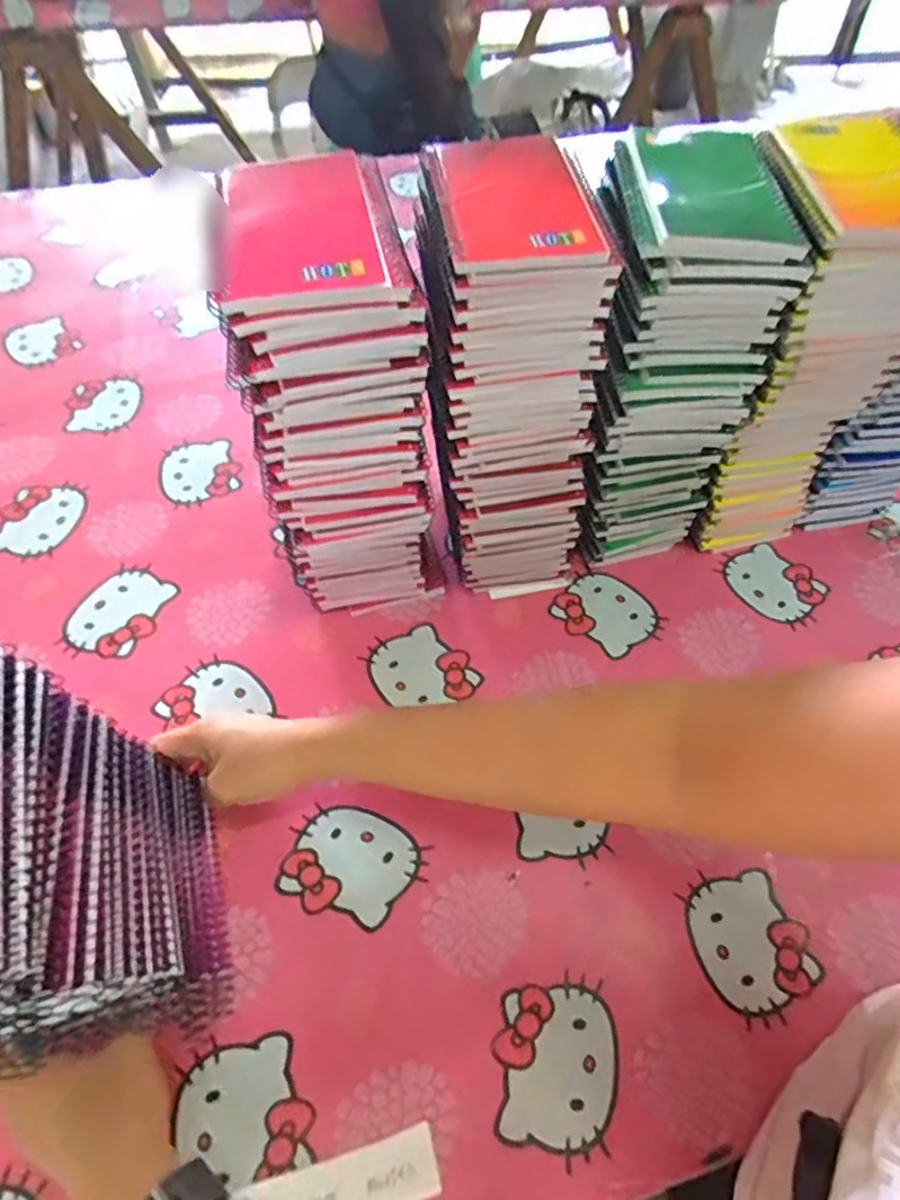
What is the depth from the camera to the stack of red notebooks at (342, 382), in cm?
44.6
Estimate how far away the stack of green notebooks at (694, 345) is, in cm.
49.3
